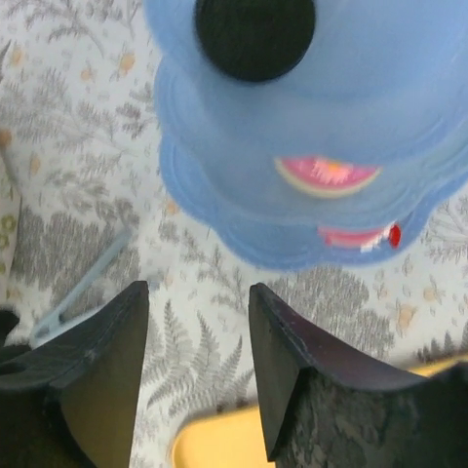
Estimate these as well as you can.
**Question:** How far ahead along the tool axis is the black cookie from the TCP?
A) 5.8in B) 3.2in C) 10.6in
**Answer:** B

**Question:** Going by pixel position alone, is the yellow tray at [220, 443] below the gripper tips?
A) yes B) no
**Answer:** A

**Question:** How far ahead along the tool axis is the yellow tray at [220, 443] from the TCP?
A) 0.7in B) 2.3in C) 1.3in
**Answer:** A

